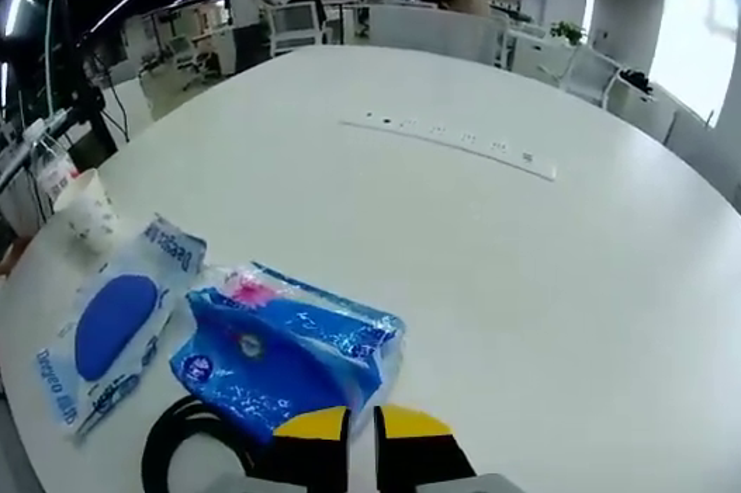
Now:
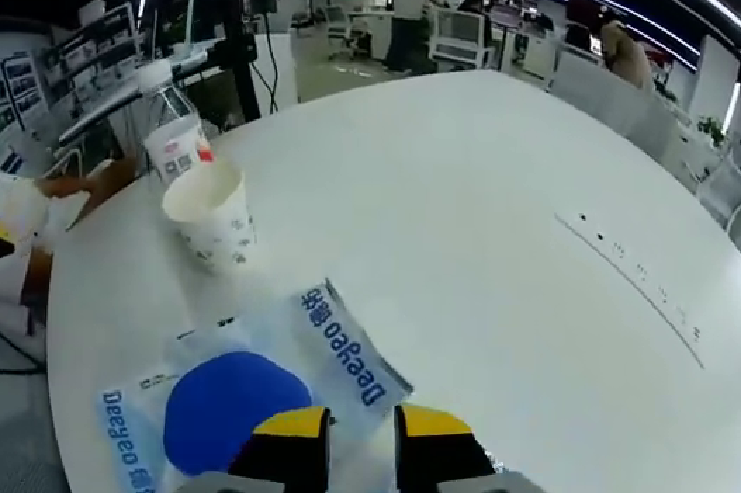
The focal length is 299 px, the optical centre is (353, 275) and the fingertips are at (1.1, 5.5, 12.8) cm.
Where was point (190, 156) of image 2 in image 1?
[66, 178]
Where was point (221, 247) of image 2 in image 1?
[92, 223]
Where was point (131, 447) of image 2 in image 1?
[57, 380]
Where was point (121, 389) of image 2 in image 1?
[48, 347]
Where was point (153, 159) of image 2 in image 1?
[43, 188]
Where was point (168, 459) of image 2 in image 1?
[80, 376]
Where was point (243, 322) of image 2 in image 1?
[113, 262]
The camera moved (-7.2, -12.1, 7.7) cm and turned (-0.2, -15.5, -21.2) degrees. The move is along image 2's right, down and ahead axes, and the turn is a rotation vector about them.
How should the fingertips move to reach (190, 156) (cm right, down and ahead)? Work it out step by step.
Same point in image 1: (66, 178)
Lens distortion: too large to triangulate
Depth by eye ≈ 21.3 cm
Right of the camera ≈ -13.9 cm
Down from the camera ≈ -10.1 cm
From the fingertips = (right, down, depth) - fingertips = (-13.9, -10.1, 21.3) - (1.1, 5.5, 12.8) = (-15.0, -15.6, 8.5) cm
Would the fingertips close on that exact spot? no
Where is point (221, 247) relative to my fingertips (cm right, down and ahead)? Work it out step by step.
Same point in image 1: (92, 223)
Lens distortion: too large to triangulate
Depth by eye ≈ 20.8 cm
Right of the camera ≈ -9.9 cm
Down from the camera ≈ -2.0 cm
From the fingertips = (right, down, depth) - fingertips = (-9.9, -2.0, 20.8) - (1.1, 5.5, 12.8) = (-11.0, -7.5, 8.0) cm
Would the fingertips close on that exact spot? no
